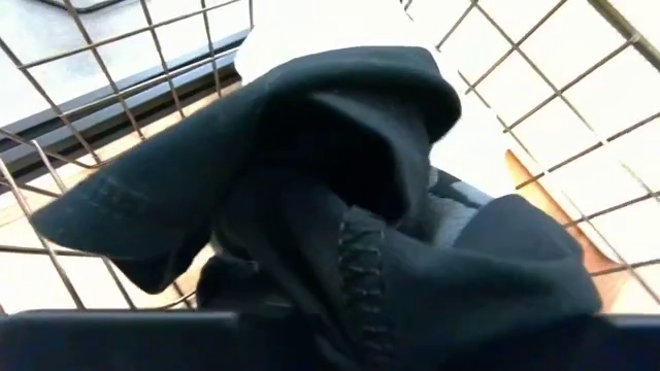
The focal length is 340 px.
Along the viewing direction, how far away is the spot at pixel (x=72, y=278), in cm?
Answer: Close to 16.1 cm.
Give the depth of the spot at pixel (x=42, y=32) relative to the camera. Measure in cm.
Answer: 20.8 cm, roughly.
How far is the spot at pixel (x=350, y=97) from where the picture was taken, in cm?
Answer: About 8.0 cm.
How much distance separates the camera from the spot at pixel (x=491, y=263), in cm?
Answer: I'd estimate 6.2 cm.
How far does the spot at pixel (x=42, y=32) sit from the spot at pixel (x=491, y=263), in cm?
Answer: Just about 28.0 cm.
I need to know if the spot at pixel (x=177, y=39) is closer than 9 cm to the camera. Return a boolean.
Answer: False
